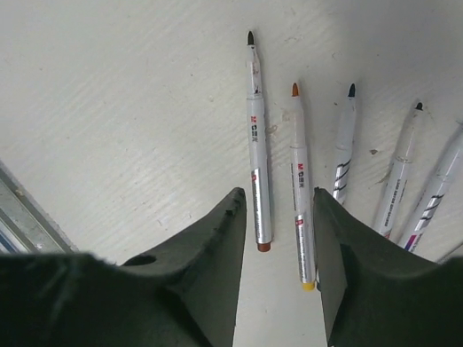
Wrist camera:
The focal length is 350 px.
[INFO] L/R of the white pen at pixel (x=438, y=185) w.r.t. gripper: Right
